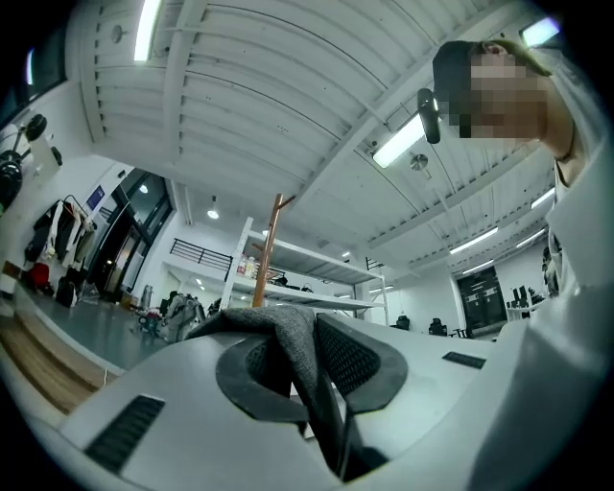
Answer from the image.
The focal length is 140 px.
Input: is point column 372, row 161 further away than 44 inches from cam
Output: yes
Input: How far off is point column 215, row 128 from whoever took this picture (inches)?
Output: 49.4 inches
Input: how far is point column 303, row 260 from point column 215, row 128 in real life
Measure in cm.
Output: 191.7 centimetres
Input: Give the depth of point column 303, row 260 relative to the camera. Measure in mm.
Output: 1659 millimetres
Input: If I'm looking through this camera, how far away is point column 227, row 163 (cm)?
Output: 170.5 centimetres
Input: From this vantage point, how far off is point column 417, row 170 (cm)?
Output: 120.4 centimetres
